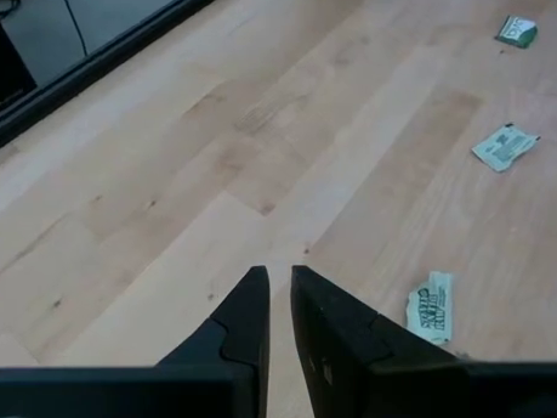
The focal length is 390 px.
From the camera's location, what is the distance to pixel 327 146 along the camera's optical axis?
38.1 cm

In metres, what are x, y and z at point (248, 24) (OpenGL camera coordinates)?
(-0.039, 0.228, -0.484)

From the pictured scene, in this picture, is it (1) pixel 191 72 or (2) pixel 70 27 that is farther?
(2) pixel 70 27

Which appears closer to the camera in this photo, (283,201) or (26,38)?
(283,201)

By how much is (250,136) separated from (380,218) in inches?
5.63

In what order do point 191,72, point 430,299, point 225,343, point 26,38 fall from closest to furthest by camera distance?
point 225,343, point 430,299, point 191,72, point 26,38

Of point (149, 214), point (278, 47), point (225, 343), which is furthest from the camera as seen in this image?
point (278, 47)

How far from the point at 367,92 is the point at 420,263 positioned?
19.7cm

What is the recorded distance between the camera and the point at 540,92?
441 mm

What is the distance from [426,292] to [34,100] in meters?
0.404

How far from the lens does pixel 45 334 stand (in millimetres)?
266

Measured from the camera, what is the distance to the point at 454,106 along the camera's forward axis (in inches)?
16.60

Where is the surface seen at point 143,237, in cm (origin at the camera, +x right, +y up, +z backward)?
(-11.1, -2.4, -31.5)

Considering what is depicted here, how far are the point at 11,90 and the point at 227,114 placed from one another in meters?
1.532

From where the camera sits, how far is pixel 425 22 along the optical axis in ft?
1.656

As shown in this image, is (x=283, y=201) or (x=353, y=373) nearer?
(x=353, y=373)

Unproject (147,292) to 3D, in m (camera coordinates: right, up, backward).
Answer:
(-0.100, -0.063, -0.289)

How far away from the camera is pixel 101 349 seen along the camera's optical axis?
0.866 ft

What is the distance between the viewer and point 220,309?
7.8cm

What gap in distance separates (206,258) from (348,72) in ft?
0.882

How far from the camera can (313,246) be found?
32.1cm

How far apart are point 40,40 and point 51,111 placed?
184.7 centimetres

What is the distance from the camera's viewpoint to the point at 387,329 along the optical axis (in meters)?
0.071
